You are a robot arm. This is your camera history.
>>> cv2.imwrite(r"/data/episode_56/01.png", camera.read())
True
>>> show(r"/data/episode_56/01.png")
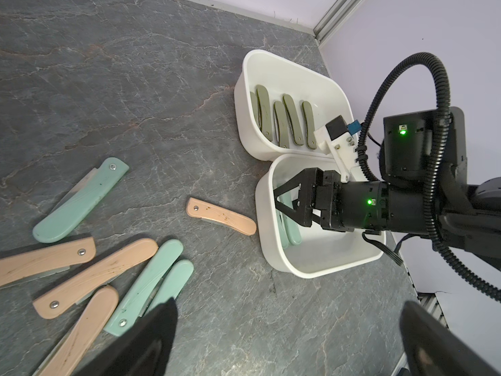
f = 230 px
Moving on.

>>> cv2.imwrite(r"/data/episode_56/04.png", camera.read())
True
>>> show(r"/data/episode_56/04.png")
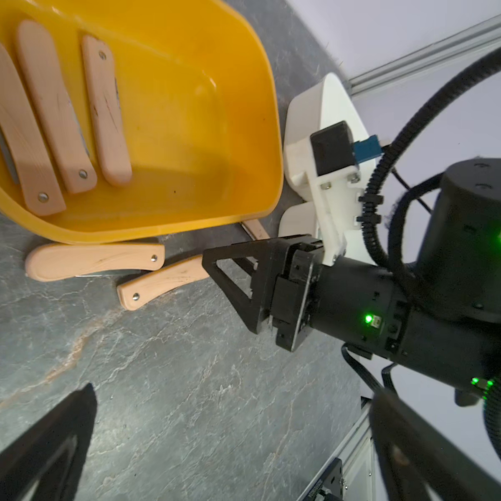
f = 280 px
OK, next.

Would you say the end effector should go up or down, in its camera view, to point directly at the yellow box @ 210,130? up
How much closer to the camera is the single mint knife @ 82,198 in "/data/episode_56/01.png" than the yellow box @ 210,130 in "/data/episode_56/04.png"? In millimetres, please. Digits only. 69
